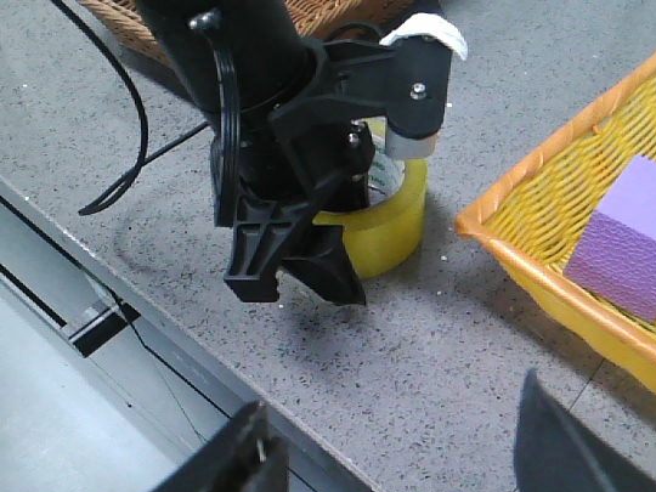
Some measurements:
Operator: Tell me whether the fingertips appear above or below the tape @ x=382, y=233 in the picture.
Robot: Below
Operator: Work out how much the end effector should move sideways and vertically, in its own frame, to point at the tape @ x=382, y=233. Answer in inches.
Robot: Left by 0.3in, then down by 1.3in
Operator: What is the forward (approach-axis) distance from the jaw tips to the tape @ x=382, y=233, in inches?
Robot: 10.0in
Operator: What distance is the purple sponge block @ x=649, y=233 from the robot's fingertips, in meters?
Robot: 0.249m
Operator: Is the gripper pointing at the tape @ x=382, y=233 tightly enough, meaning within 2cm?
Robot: No
